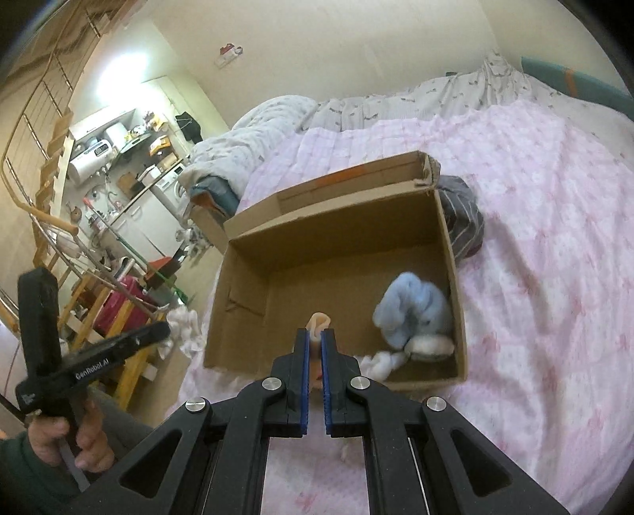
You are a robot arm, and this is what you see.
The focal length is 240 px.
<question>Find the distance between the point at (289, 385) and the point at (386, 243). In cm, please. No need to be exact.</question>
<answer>26</answer>
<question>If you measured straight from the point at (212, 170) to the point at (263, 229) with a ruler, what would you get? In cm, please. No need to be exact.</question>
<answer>41</answer>
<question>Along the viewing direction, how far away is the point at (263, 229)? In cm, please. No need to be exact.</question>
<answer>31</answer>
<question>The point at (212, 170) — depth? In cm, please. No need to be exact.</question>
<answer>58</answer>
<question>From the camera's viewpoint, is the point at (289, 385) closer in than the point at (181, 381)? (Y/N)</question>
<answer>Y</answer>
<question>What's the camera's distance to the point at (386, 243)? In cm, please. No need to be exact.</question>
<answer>31</answer>
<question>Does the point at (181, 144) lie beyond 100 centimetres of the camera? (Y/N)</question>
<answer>Y</answer>
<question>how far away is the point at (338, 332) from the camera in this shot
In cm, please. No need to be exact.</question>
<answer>31</answer>
